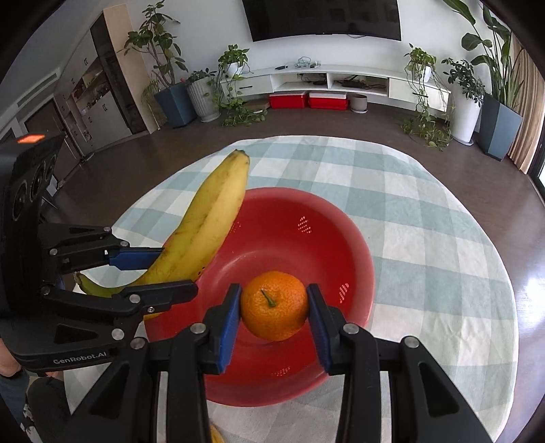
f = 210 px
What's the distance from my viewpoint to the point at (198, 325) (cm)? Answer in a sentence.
From the lens, the point at (198, 325) is about 7.6 cm away.

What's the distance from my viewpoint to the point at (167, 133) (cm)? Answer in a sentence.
From the lens, the point at (167, 133) is about 211.2 cm away.

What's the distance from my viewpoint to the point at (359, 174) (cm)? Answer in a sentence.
From the lens, the point at (359, 174) is about 28.6 cm away.

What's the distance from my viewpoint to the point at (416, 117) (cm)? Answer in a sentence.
From the lens, the point at (416, 117) is about 121.0 cm away.

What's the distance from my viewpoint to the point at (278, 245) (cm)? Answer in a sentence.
From the lens, the point at (278, 245) is about 21.7 cm away.

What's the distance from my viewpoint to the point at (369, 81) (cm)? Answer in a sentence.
From the lens, the point at (369, 81) is about 132.5 cm away.

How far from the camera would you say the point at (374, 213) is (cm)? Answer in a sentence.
The point at (374, 213) appears at a camera distance of 23.9 cm.

